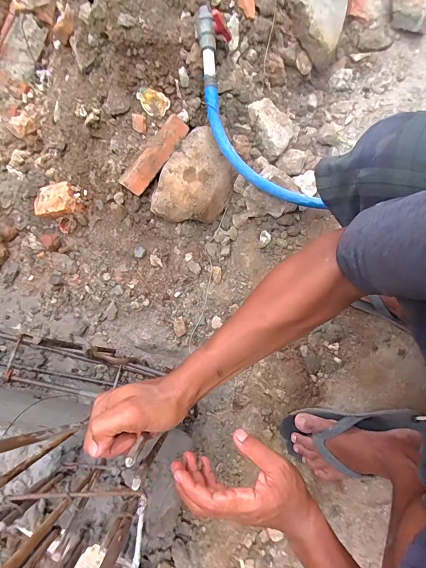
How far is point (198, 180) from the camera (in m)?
0.680
